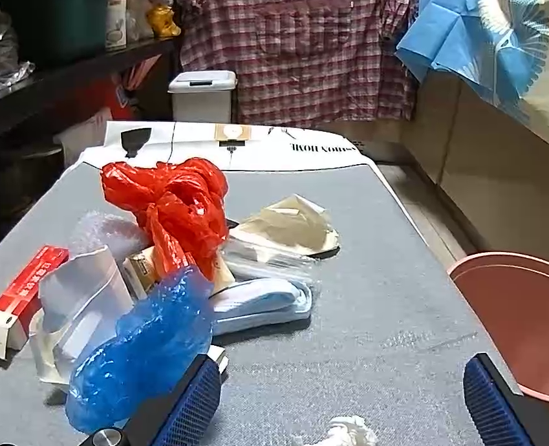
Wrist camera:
How do pixel [12, 356] and pixel [461, 155] compare, which is closer to the camera?
Answer:
Pixel [12, 356].
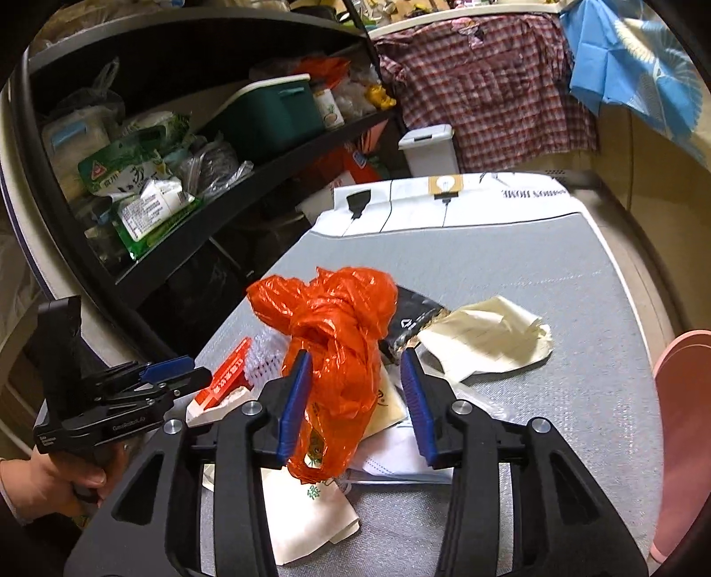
How do pixel [558, 464] and pixel [217, 228] compare, which is closer to the camera?
Answer:
Pixel [558, 464].
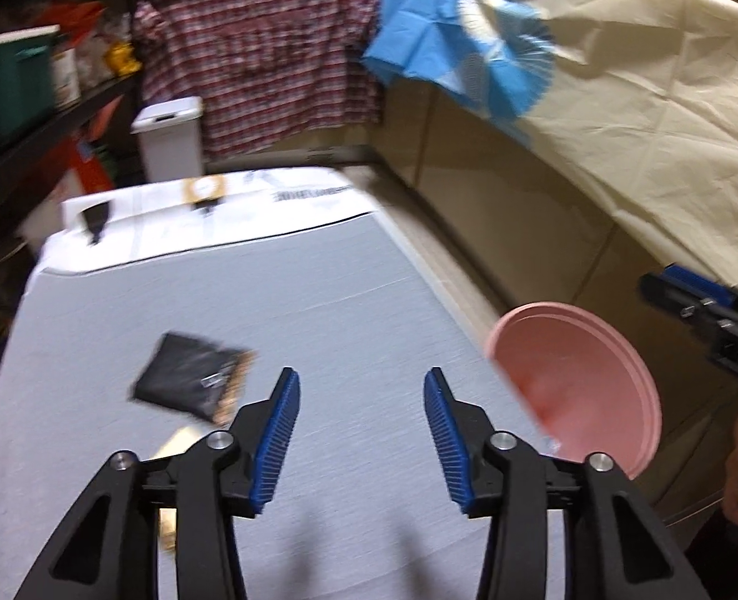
How do pixel [252, 343] and pixel [270, 559] compare, which is closer to the camera?
Answer:
Pixel [270, 559].
